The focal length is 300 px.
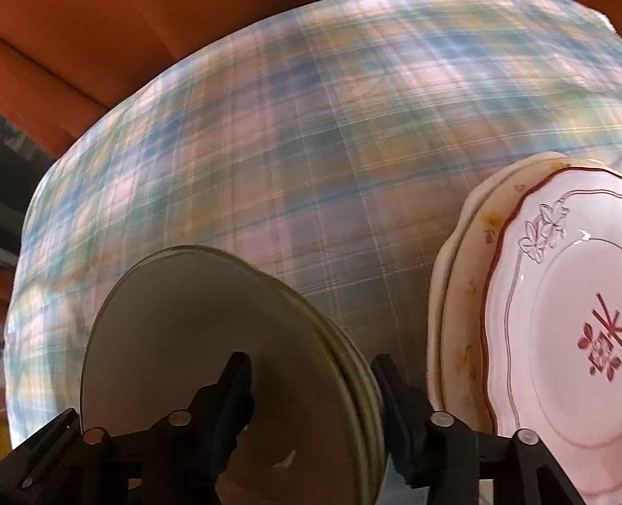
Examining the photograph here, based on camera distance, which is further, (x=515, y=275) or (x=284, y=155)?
(x=284, y=155)

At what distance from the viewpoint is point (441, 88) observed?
211 millimetres

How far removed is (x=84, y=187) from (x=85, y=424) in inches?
14.13

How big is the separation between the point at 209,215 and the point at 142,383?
144 millimetres

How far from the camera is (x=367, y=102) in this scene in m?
0.224

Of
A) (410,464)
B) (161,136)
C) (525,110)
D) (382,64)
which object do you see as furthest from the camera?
(161,136)

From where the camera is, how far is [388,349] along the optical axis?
0.152 meters

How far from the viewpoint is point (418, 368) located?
0.472 feet

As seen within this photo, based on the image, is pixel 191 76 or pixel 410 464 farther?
pixel 191 76

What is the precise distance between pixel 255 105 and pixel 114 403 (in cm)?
26.6

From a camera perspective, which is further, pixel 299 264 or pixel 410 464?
pixel 299 264

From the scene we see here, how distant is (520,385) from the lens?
90mm

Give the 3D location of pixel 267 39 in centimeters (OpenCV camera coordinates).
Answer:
(-5.6, -28.1, 31.9)

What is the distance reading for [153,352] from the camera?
109 mm

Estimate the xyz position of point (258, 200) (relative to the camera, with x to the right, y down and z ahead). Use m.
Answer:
(-0.038, -0.038, 0.215)

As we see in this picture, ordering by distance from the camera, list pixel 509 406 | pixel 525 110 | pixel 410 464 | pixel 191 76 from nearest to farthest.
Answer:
1. pixel 410 464
2. pixel 509 406
3. pixel 525 110
4. pixel 191 76

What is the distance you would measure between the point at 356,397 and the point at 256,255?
0.457 feet

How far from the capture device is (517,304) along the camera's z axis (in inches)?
4.03

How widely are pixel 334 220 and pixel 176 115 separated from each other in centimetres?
25.2

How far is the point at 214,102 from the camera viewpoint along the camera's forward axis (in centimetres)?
28.8

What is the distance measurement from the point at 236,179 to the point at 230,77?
0.554 feet

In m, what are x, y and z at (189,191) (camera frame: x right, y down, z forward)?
(-0.105, -0.055, 0.243)

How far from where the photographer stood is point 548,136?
16.7 cm
